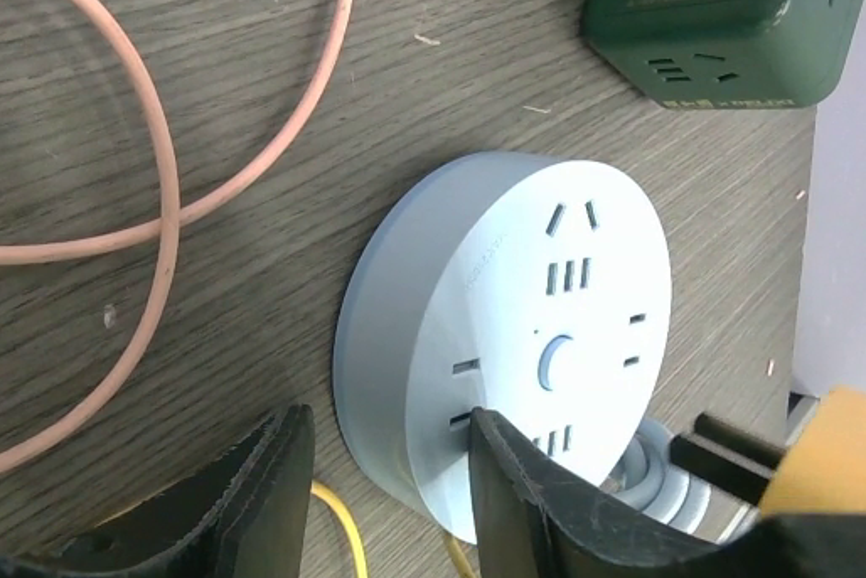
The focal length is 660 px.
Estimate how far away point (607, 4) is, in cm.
18.4
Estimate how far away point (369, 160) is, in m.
0.151
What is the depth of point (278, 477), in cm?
10.8
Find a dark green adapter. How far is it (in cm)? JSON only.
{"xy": [752, 32], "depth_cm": 16.1}
